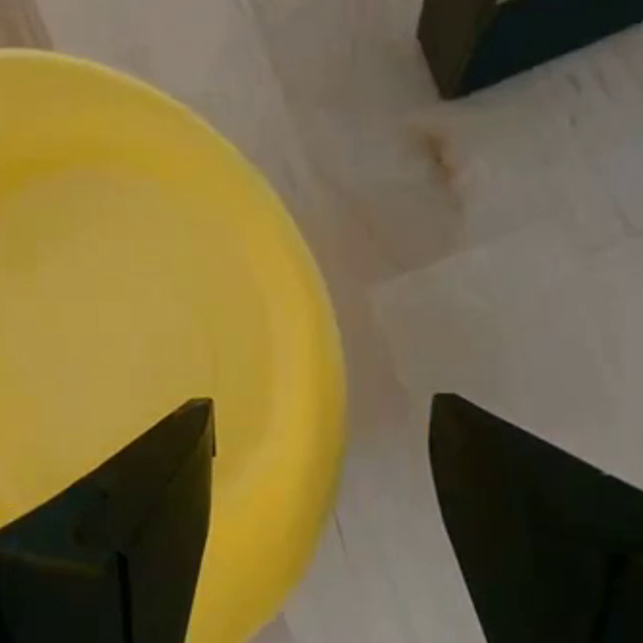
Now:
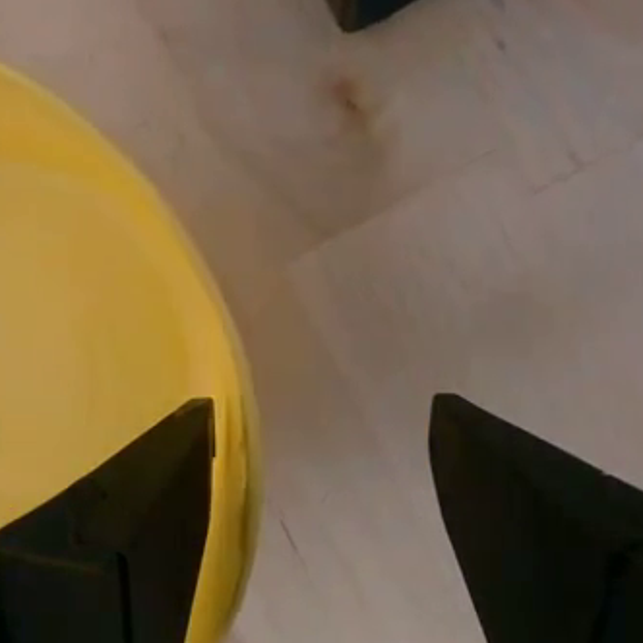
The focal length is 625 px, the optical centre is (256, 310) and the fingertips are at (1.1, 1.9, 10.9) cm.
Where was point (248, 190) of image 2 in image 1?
[341, 222]
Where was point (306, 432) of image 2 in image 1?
[367, 440]
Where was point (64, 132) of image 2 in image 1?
[196, 154]
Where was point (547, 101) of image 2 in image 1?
[609, 174]
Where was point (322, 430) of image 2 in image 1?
[381, 439]
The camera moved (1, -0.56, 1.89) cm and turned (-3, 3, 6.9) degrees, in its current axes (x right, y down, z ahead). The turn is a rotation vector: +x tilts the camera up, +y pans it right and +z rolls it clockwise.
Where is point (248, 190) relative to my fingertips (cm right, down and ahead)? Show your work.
Match in image 1: (341, 222)
Lens distortion: small
With the camera's turn undone = (341, 222) rotated by (3, -3, -6.9) degrees = (295, 181)
Shift in x = 295 - 248 = 47 px
Pixels from centre = 295 - 256 = 39 px
Depth = (focal length × move right - pixels from centre × move ahead) / shift = (625 × 1 - 39 × 1.89) / 47 = (625 - 73.71) / 47 = 551.29 / 47 = 11.7 cm
Right of the camera = (x - centre x) × depth / focal length = (248 - 256) × 11.7 / 625 = -0.1 cm
Down from the camera = (y - centre y) × depth / focal length = (190 - 310) × 11.7 / 625 = -2.2 cm
From the fingertips = (right, down, depth) - fingertips = (-0.1, -2.2, 11.7) - (1.1, 1.9, 10.9) = (-1.2, -4.1, 0.8) cm
Between the fingers? no
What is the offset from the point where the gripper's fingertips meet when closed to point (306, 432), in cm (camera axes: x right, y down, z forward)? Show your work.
Match in image 1: (367, 440)
Lens distortion: small
With the camera's turn undone = (367, 440) rotated by (3, -3, -6.9) degrees = (345, 393)
Shift in x = 345 - 306 = 39 px
Pixels from centre = 345 - 256 = 89 px
Depth = (focal length × move right - pixels from centre × move ahead) / shift = (625 × 1 - 89 × 1.89) / 39 = (625 - 168.21) / 39 = 456.79 / 39 = 11.7 cm
Right of the camera = (x - centre x) × depth / focal length = (306 - 256) × 11.7 / 625 = 0.9 cm
Down from the camera = (y - centre y) × depth / focal length = (432 - 310) × 11.7 / 625 = 2.3 cm
From the fingertips = (right, down, depth) - fingertips = (0.9, 2.3, 11.7) - (1.1, 1.9, 10.9) = (-0.2, 0.4, 0.8) cm
Between the fingers? maybe
